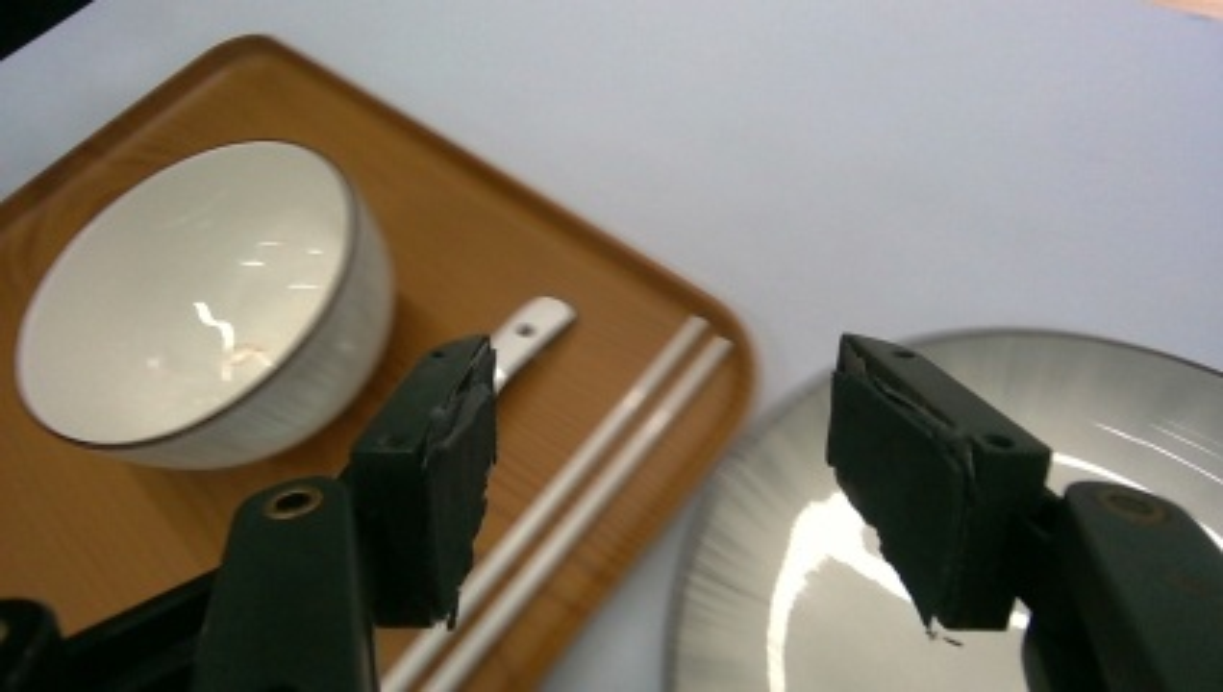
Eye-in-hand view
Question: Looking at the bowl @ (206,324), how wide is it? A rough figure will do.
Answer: 11 cm

